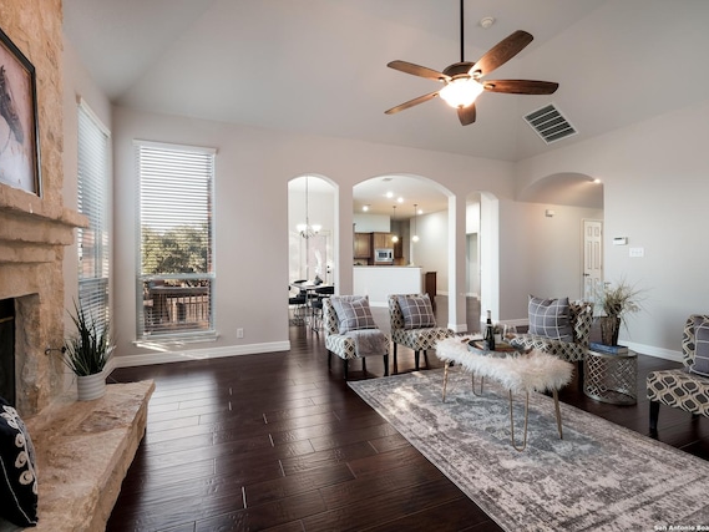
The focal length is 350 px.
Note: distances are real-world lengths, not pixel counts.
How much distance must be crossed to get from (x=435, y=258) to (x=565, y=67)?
26.8 feet

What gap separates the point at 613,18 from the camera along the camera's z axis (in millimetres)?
3831

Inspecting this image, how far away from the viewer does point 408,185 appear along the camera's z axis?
834 centimetres

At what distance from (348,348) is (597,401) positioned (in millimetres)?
2489

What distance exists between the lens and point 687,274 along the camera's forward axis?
4369mm

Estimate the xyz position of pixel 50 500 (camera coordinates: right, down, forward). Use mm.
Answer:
(-1259, 971, 1469)

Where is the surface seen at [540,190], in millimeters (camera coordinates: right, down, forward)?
(3679, -1503, 6772)

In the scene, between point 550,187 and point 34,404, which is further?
point 550,187

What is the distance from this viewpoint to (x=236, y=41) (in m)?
3.84

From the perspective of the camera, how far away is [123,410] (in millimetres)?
2337

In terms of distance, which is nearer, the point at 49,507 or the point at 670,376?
the point at 49,507

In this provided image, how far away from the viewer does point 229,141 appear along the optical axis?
484cm

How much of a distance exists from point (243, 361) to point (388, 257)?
8533mm

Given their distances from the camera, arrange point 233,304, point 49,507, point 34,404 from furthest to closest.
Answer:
point 233,304 > point 34,404 > point 49,507

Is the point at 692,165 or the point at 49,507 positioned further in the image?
the point at 692,165

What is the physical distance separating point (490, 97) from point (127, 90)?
4.92 meters

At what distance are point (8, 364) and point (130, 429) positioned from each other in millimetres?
804

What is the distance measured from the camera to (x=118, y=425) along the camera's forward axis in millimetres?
2149

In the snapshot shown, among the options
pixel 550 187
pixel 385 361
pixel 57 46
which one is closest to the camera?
pixel 57 46

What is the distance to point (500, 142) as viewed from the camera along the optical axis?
6.19 metres

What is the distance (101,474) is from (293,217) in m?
8.50

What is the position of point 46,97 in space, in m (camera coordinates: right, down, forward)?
(-2.07, -1.13, 2.39)

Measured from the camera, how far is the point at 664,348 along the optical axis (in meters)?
4.60
